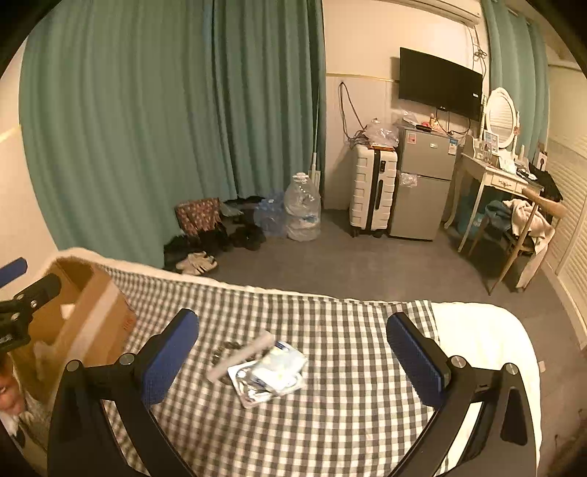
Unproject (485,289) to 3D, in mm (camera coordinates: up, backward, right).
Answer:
(-277, -1051, 1239)

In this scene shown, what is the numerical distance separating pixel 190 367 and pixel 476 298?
4.833ft

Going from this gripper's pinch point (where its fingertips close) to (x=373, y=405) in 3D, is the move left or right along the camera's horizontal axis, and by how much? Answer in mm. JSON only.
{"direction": "right", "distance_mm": 108}

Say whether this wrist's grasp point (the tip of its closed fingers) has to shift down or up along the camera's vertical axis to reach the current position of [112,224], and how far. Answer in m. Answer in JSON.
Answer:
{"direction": "up", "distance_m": 0.144}

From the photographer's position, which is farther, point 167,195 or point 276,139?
point 276,139

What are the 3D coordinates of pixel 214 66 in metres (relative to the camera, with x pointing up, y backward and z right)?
(1.463, -1.320, -0.651)

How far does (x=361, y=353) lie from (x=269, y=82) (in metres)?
1.839

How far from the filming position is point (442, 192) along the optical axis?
1232 mm

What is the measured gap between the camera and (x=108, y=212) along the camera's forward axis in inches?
31.66

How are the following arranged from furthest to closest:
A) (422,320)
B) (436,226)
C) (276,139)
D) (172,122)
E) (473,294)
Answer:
1. (276,139)
2. (436,226)
3. (172,122)
4. (473,294)
5. (422,320)

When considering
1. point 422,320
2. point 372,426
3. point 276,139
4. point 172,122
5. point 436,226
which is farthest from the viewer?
point 276,139

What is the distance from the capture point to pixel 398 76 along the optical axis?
45.25 inches

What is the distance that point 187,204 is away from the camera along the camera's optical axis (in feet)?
4.977

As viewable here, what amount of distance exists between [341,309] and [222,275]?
105.1 cm

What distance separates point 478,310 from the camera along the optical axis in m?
0.329

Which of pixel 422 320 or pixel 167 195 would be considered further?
pixel 167 195

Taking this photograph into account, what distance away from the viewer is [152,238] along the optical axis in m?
1.147

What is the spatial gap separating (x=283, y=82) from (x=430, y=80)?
1.103 metres

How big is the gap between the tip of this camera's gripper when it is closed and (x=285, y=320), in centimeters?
25.0

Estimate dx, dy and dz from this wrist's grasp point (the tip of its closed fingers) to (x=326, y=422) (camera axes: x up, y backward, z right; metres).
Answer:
(-0.195, -0.099, 0.041)

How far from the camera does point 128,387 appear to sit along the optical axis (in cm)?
4.6

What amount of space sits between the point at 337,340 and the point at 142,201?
120.9 cm

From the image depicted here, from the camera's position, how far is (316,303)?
377 millimetres

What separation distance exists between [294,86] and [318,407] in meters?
1.849

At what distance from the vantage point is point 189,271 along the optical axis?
1220 mm

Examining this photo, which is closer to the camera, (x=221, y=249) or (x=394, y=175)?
(x=394, y=175)

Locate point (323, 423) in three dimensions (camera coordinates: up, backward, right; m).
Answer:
(-0.232, -0.228, 0.038)
